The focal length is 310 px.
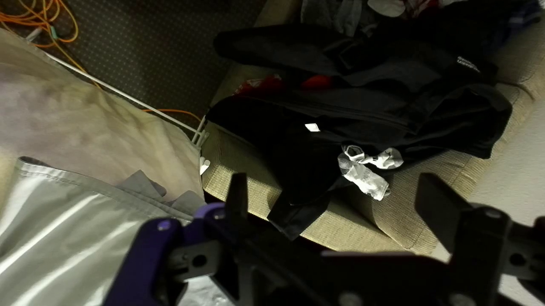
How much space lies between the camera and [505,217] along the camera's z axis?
0.11 metres

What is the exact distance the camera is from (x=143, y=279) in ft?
0.27

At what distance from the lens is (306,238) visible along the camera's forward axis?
1062 mm

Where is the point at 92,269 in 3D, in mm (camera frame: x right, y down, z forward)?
(-246, 156, 422)

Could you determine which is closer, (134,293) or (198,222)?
(134,293)

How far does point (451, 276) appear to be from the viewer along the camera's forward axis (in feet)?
0.25

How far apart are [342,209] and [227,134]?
460mm

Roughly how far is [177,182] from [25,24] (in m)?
1.17

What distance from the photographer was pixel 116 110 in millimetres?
764

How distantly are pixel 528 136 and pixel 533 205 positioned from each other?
193 millimetres

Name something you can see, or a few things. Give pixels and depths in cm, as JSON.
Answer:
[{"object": "black jacket", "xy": [362, 102], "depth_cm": 85.6}, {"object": "cloth", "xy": [64, 229], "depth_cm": 41.0}]

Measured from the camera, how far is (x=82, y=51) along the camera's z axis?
1289 millimetres

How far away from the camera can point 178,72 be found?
4.556 ft

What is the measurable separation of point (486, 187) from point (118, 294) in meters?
1.07

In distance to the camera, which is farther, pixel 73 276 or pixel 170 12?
pixel 170 12

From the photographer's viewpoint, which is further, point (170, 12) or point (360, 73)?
point (170, 12)

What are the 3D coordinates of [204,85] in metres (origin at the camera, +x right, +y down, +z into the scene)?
(-0.321, -0.313, 1.425)

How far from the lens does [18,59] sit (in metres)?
0.69
